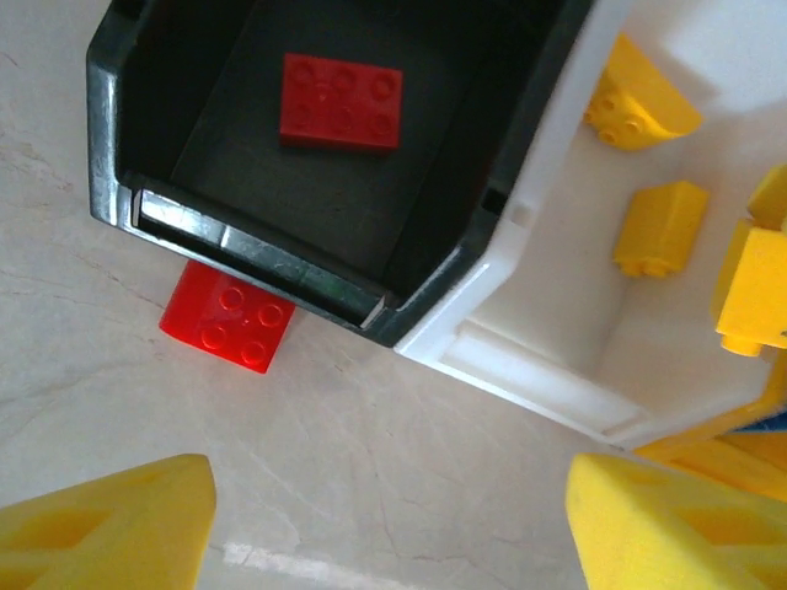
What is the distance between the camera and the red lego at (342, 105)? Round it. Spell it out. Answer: nineteen centimetres
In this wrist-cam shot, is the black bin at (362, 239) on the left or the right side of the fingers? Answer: left
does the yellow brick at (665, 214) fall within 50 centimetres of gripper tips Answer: yes
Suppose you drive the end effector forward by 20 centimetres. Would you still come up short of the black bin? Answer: no
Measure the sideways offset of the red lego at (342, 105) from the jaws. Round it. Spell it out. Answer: left two centimetres
